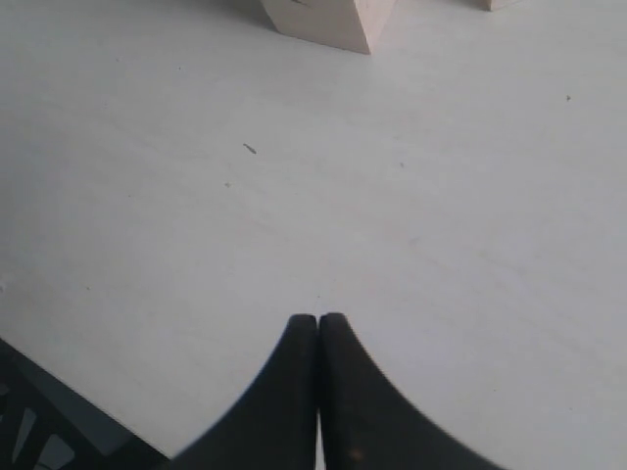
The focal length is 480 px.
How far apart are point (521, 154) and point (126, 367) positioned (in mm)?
308

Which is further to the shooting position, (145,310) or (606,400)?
(145,310)

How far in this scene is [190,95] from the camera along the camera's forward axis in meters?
0.397

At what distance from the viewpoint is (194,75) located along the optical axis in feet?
1.314

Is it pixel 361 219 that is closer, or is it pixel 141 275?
pixel 361 219

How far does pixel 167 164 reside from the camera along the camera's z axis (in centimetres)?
38.7

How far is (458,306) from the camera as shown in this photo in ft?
0.965

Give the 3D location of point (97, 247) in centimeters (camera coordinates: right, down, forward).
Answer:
(-17.1, 2.5, 38.7)

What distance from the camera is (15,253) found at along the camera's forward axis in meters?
0.412

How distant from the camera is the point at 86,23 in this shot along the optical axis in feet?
1.491

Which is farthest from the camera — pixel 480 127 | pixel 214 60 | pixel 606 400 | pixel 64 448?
pixel 64 448

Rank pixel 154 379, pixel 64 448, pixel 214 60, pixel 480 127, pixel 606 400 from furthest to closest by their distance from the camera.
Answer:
pixel 64 448, pixel 214 60, pixel 154 379, pixel 480 127, pixel 606 400

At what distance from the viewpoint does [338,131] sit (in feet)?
1.139

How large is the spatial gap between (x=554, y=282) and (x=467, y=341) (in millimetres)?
60

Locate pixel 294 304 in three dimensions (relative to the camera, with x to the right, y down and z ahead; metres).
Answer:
(-0.012, 0.059, 0.327)

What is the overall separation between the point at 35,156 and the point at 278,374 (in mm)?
426

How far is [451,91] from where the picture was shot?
0.328 metres

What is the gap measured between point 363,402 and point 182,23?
1.347 feet

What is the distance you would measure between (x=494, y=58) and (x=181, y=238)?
0.255 m

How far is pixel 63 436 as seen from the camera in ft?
1.625

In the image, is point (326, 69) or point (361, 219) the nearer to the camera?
point (361, 219)

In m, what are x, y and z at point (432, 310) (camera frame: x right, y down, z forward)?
(0.074, 0.058, 0.298)

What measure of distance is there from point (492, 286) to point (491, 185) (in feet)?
0.208
